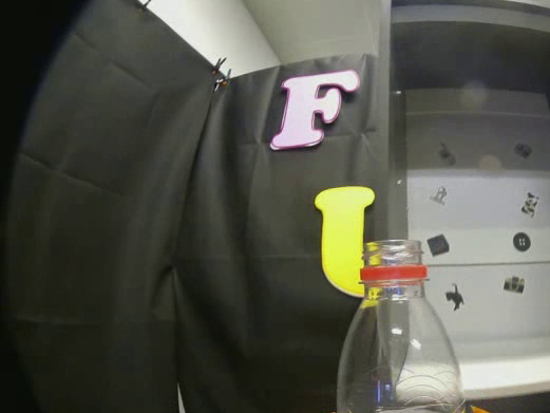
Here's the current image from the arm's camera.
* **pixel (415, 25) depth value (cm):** 46
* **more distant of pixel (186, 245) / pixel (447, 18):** pixel (186, 245)
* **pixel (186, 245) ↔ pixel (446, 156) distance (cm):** 81
